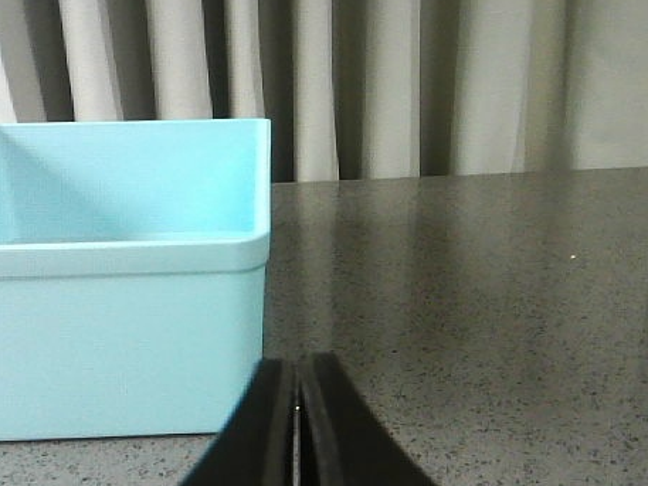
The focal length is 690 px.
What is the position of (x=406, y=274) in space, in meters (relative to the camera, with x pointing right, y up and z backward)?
(0.061, -0.023, -0.521)

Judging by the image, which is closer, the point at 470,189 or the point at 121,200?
the point at 121,200

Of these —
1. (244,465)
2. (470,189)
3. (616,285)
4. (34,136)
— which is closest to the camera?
(244,465)

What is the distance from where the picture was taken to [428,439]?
33.0cm

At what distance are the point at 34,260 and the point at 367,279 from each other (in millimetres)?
272

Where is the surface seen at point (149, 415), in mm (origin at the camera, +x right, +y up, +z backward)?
(-80, -79, -321)

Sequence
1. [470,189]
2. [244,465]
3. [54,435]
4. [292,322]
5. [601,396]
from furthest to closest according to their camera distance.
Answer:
[470,189] → [292,322] → [601,396] → [54,435] → [244,465]

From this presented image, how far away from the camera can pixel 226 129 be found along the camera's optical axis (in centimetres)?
57.7

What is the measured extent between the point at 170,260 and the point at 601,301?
0.311m

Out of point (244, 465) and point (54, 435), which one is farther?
point (54, 435)

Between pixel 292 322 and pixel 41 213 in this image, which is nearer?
pixel 292 322

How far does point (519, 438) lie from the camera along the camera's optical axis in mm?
330

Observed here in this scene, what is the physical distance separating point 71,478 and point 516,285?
1.056 feet

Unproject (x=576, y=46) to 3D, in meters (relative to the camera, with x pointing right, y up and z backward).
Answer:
(0.270, 0.211, -0.750)

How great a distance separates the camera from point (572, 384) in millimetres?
376

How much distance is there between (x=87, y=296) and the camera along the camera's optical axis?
0.967ft

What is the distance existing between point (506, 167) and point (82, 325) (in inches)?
23.19

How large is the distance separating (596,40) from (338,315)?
474 millimetres

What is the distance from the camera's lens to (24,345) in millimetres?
303

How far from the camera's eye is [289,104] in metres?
0.760

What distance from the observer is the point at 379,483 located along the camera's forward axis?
7.7 centimetres

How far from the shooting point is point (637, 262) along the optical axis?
53.5cm

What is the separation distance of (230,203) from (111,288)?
0.310m
